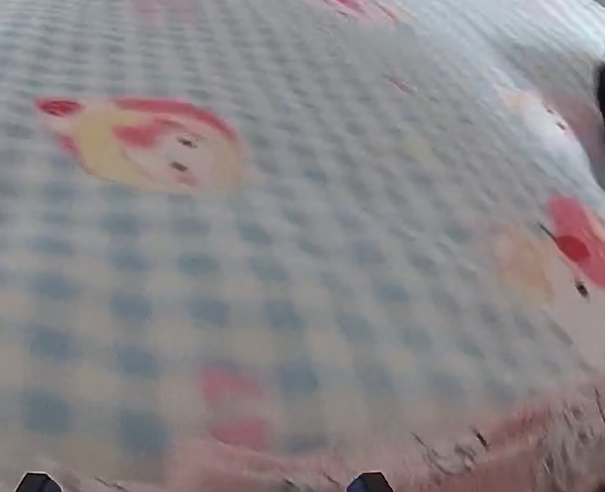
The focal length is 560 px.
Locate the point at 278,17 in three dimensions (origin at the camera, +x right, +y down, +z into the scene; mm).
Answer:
(-18, -261, 609)

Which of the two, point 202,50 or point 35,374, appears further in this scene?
point 202,50

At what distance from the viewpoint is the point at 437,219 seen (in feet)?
1.139

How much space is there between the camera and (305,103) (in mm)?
431

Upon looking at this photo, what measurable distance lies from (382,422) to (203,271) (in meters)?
0.096

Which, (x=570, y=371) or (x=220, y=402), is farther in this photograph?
(x=570, y=371)

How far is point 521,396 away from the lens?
23.9 cm

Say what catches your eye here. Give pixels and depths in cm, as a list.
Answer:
- bed (122, 243): 23.5 cm

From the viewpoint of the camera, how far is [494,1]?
89.4 cm

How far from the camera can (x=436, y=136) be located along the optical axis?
0.464 m

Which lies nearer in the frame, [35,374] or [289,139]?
[35,374]

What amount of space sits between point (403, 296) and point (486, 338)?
47mm

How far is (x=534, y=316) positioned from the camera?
0.983 ft

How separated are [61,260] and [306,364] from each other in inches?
4.17

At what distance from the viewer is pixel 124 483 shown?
0.145 metres

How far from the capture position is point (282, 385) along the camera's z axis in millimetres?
198

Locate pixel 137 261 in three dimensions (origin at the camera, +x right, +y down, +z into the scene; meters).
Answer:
(-0.068, 0.006, 0.227)

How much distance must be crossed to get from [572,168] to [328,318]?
43.0 cm
